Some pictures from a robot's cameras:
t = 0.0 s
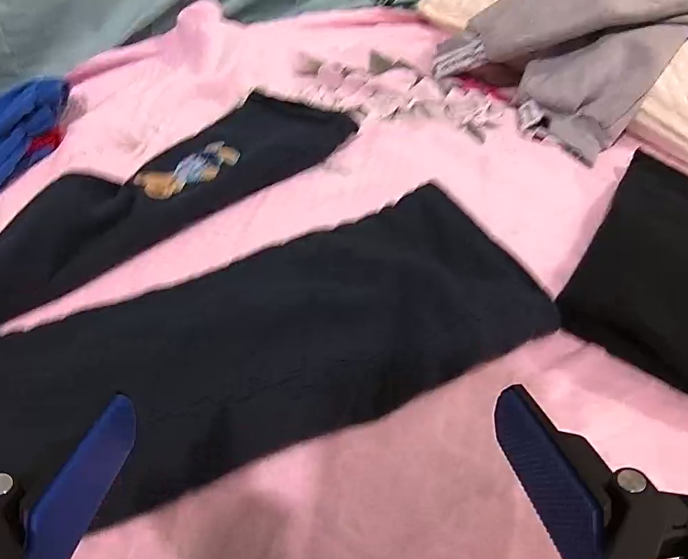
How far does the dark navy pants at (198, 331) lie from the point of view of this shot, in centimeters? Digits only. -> 21.3
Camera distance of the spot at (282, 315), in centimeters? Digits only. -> 21.8
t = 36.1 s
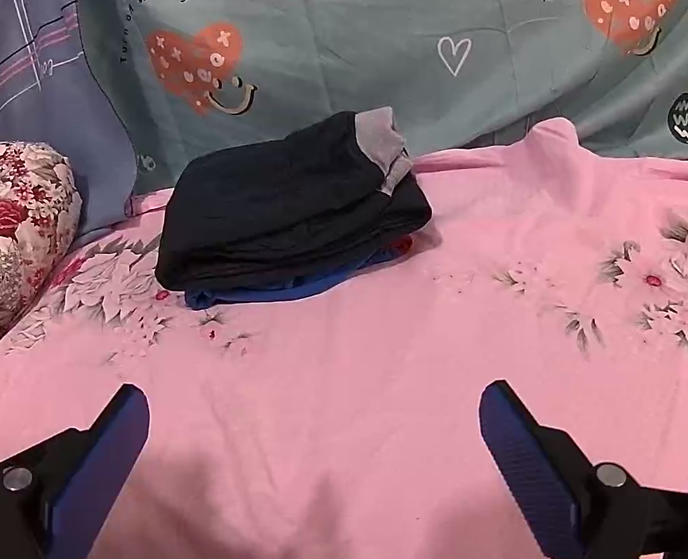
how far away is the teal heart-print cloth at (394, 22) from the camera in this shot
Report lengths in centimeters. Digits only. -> 45.7
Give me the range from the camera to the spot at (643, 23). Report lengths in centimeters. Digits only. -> 38.5
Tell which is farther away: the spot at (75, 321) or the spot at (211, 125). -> spot at (211, 125)
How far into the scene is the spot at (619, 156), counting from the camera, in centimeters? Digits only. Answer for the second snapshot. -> 47.7
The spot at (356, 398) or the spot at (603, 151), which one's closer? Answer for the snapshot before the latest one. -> spot at (356, 398)
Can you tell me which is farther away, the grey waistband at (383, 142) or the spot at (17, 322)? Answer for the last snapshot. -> spot at (17, 322)
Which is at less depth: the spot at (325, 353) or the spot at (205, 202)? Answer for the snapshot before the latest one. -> spot at (325, 353)
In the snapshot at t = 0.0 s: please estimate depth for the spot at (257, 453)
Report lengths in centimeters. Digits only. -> 17.1
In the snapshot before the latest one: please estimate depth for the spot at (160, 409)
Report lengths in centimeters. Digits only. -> 18.5
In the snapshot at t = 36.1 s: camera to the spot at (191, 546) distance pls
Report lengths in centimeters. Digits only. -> 19.2
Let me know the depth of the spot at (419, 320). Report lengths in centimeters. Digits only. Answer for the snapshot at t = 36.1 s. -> 32.7
